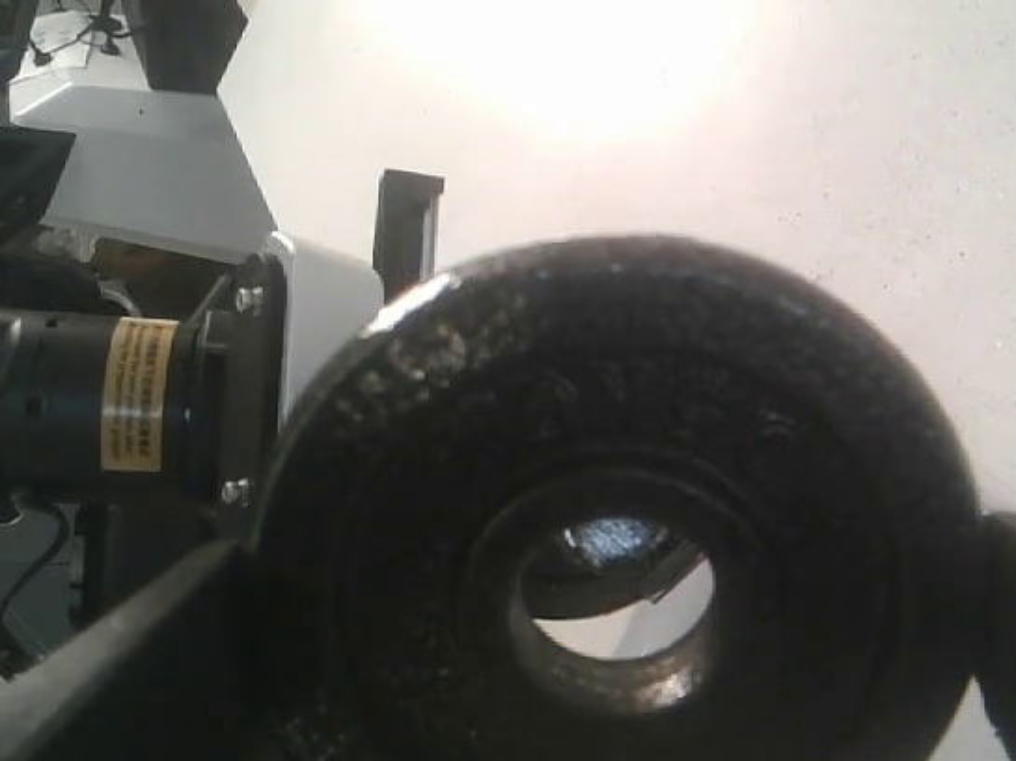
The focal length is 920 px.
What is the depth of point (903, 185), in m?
0.382
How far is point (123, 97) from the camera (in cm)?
128.0
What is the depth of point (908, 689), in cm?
10.1
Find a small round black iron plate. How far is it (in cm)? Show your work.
Location: (673, 383)
Endpoints: (261, 580), (975, 555)
Size in pixels = sqrt((975 - 261)^2 + (580 - 555)^2) = 714 px
Real size: about 7.6 cm
Depth = focal length * real size / size in pixels = 920 * 7.6 / 714 = 9.8 cm
